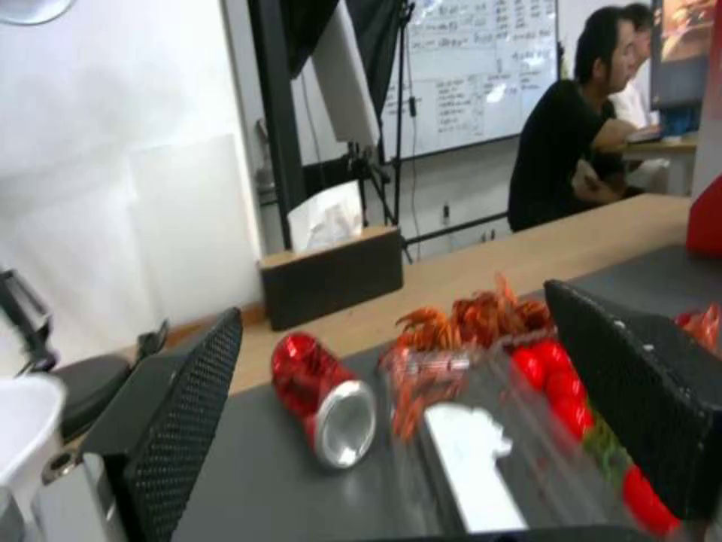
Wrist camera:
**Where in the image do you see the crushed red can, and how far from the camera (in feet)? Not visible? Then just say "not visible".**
(324, 399), 1.0 ft

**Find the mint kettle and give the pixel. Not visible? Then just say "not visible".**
not visible

